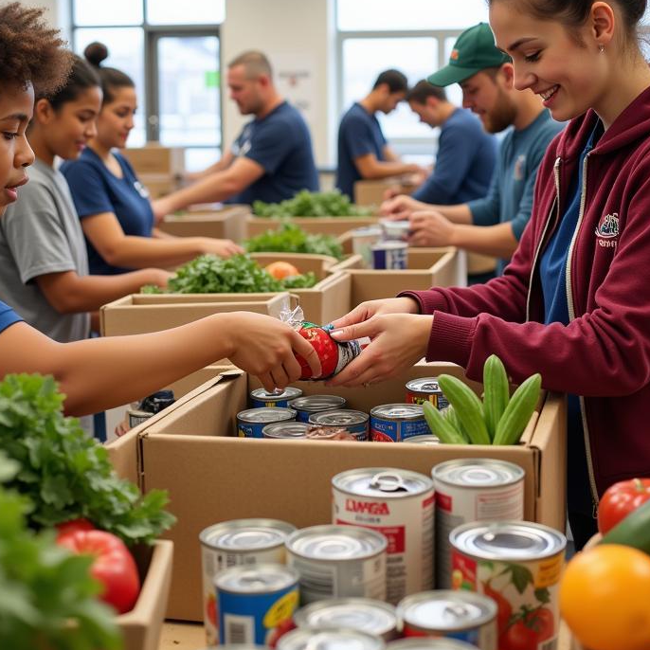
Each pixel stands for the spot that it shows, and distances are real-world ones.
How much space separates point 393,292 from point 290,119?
207 centimetres

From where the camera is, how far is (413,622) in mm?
1032

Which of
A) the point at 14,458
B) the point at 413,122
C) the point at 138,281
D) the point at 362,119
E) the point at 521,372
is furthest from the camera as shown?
the point at 413,122

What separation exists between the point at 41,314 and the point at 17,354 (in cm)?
161

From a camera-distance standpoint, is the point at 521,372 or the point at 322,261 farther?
the point at 322,261

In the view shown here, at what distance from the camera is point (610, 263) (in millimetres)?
1695

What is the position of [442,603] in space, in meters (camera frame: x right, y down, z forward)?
(0.11, 0.27, 1.08)

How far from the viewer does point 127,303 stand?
2594 mm

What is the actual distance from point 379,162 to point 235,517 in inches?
240

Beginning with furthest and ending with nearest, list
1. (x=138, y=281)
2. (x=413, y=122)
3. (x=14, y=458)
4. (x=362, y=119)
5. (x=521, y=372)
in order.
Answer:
1. (x=413, y=122)
2. (x=362, y=119)
3. (x=138, y=281)
4. (x=521, y=372)
5. (x=14, y=458)

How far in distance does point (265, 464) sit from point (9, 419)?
0.40 meters

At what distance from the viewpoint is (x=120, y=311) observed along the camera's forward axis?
251 cm

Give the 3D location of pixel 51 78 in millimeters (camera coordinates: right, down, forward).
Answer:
(-454, -410, 1823)

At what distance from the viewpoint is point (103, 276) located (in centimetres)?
342

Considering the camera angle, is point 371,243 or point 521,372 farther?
point 371,243

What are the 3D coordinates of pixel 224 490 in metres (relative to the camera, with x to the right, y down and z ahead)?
(-0.13, 0.21, 1.44)

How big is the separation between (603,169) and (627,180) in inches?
5.2

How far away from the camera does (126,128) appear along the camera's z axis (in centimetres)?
388

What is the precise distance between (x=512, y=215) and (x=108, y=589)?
3.08 metres

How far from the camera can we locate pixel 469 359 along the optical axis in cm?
167

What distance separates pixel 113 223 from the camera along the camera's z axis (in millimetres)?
3541

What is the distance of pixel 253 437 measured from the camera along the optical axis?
64.5 inches
